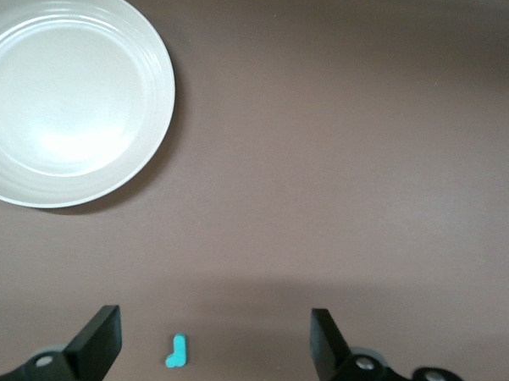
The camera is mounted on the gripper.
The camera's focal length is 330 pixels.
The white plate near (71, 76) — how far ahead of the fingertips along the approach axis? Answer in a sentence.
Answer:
The gripper's remaining advance to be level with the white plate near (71, 76) is 15 cm.
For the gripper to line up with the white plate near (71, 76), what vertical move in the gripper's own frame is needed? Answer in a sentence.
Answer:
On the wrist cam picture, the white plate near (71, 76) is away from where the fingers aim, vertically, by 15 cm up.
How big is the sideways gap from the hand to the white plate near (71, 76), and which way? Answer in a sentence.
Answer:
The left/right displacement of the white plate near (71, 76) relative to the tool tip is 14 cm to the left.
